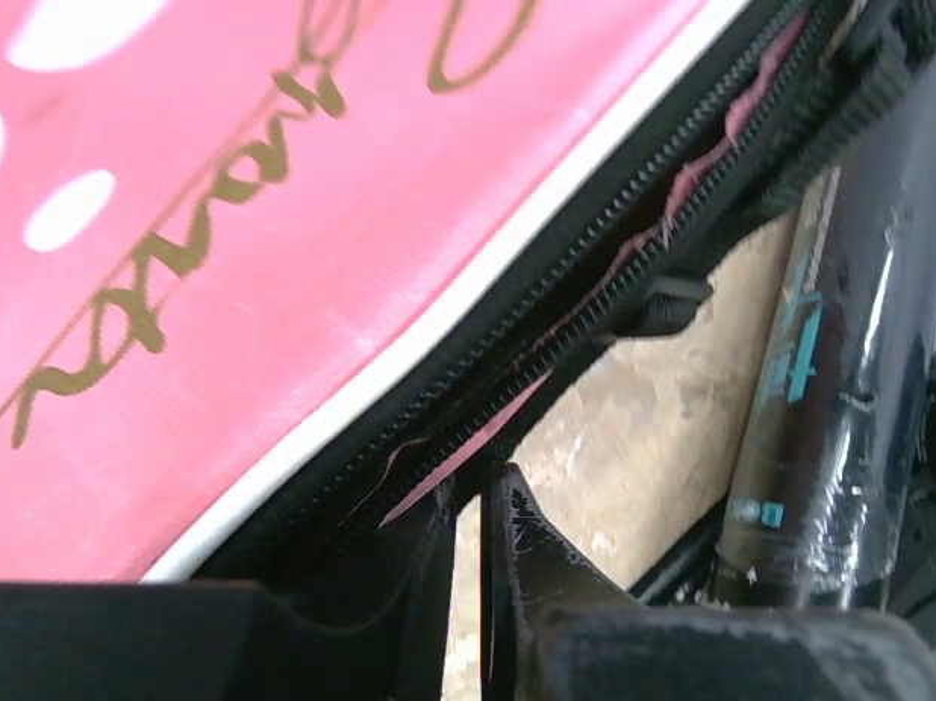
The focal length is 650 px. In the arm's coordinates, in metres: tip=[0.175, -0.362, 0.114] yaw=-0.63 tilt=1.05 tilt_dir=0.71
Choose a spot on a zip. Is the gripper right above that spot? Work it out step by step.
Zip: at (549, 348)
Where the gripper would land: (390, 481)
Error right in the picture ≈ -0.010 m (measured parallel to the ground, though from here the point appears right of the landing spot)
Error up in the picture ≈ 0.019 m
Picture right, in the arm's axes = (cos(yaw), sin(yaw)) = (cos(-0.63), sin(-0.63)) = (0.808, -0.589)
Picture up, in the arm's axes = (-sin(yaw), cos(yaw)) = (0.589, 0.808)
Move = error right · picture right + error up · picture up = -0.010 · (0.808, -0.589) + 0.019 · (0.589, 0.808) = (0.003, 0.021) m
Target = tip + move = (0.175, -0.362) + (0.003, 0.021) = (0.178, -0.341) m
Length of the move = √(0.003² + 0.021²) = 0.021 m
Lined up (within 0.02 m)? 0.021 ≥ 0.02, so no
